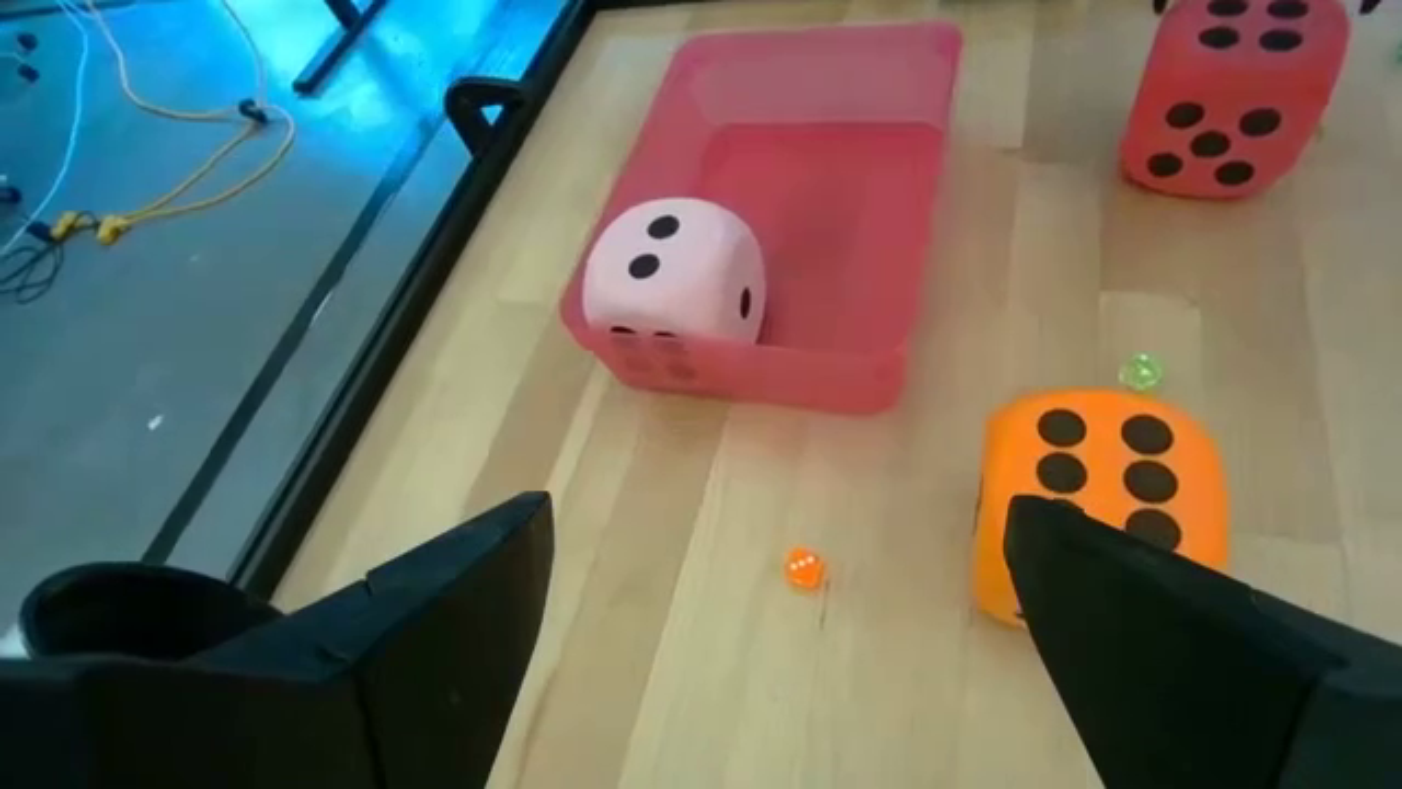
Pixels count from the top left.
Question: Working up from the photo's lower edge, would the pink die @ (x=673, y=266) be met sooner than the orange die @ (x=1092, y=448)? Return JSON.
Answer: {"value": "no"}

Question: Starting your eye at the pink die @ (x=673, y=266) in the image and moving it to the orange die @ (x=1092, y=448), does your gaze move right or left? Return JSON.
Answer: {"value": "right"}

Question: If a wiper moved leftward across the whole photo, which would it pass later, the pink die @ (x=673, y=266) or the red die @ (x=1243, y=64)? Return JSON.
Answer: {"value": "the pink die"}

